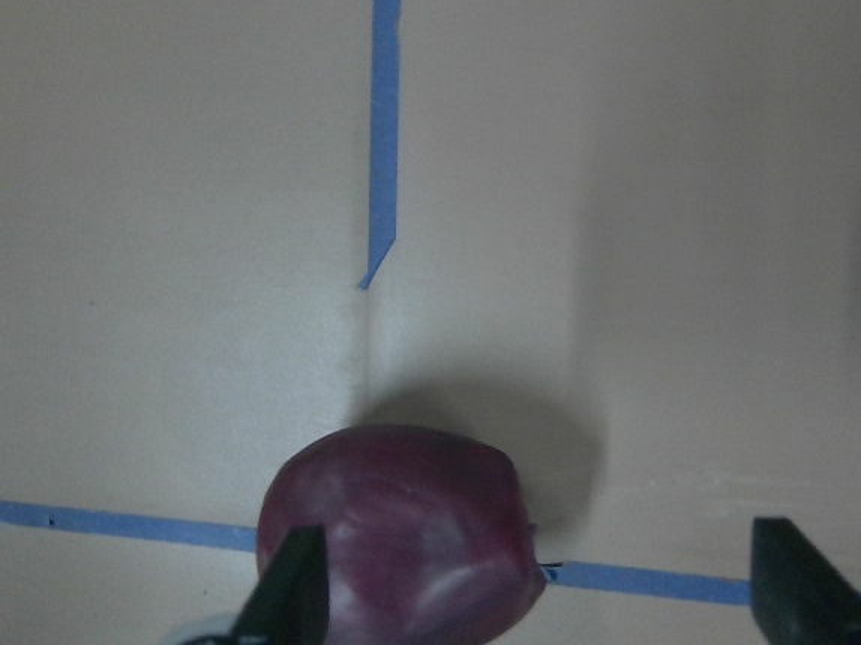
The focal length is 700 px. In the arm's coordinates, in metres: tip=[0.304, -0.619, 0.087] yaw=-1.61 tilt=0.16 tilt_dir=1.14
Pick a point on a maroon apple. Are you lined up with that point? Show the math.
Maroon apple: at (417, 506)
Going straight down, the gripper lands at: (555, 436)
Gap right in the image ≈ -0.037 m
Gap up in the image ≈ -0.006 m
Image right, in the arm's axes = (cos(yaw), sin(yaw)) = (cos(-1.61), sin(-1.61)) = (-0.039, -0.999)
Image up, in the arm's axes = (-sin(yaw), cos(yaw)) = (0.999, -0.039)
Move = gap right × image right + gap up × image up = -0.037 × (-0.039, -0.999) + (-0.006) × (0.999, -0.039) = (-0.005, 0.037) m
Target = tip + move = (0.304, -0.619) + (-0.005, 0.037) = (0.299, -0.582) m
Distance to move = √((-0.005)² + 0.037²) = 0.037 m
Lined up (within 0.02 m)? 0.037 ≥ 0.02, so no
